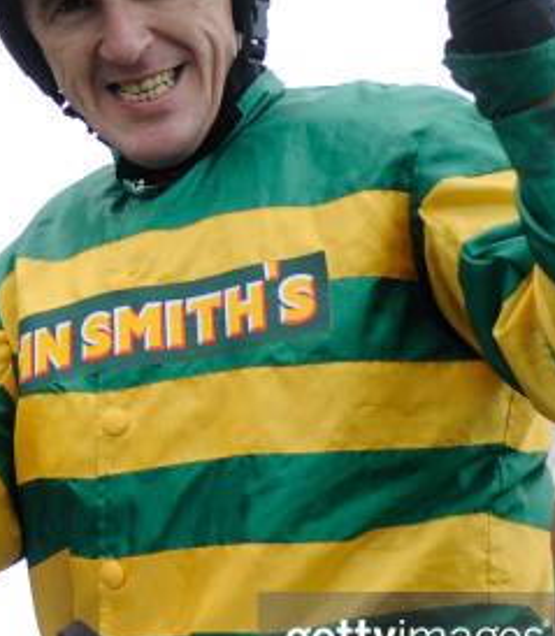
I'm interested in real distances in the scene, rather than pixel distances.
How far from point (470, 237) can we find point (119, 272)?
0.52 metres

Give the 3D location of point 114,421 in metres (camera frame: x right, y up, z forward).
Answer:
(-0.21, -0.13, 2.37)

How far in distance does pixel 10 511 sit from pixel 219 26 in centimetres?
74

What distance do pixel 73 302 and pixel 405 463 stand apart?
0.57 meters

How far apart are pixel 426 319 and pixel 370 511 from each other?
0.27 m

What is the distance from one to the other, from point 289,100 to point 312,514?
65cm

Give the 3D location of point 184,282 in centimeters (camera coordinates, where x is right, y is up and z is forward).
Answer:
(-12, 5, 245)

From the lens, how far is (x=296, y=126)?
2.54m

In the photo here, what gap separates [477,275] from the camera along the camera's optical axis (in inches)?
87.6

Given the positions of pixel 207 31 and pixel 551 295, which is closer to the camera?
pixel 551 295

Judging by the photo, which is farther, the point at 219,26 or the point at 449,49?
the point at 219,26

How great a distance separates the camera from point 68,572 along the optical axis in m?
2.45

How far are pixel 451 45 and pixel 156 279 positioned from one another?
59cm

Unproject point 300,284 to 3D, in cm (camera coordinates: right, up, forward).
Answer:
(3, 4, 235)

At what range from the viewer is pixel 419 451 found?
2276 millimetres

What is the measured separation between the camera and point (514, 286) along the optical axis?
2193 millimetres

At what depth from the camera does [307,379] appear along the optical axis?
2.30 meters

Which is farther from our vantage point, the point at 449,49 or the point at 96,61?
the point at 96,61

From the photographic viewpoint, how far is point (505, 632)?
2232 mm

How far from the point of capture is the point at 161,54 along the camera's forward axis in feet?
8.25

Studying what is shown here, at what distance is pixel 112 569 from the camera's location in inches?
91.2
